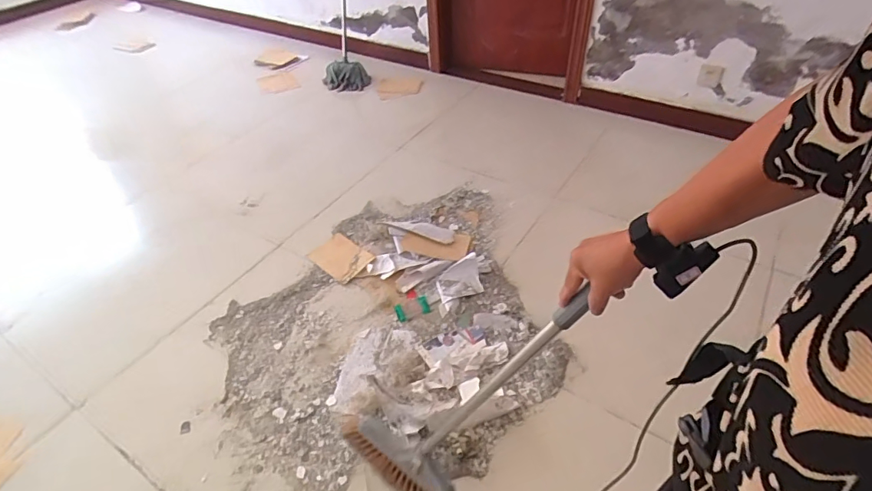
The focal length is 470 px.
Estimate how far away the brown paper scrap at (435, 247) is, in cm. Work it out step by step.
Edge pixels: (401, 245), (470, 245)
Real span ≈ 26.7 cm
Span in the image = 470 − 401 = 69 px
Depth = focal length × real span ÷ span in the image = 470 × 26.7 ÷ 69 = 181.9 cm
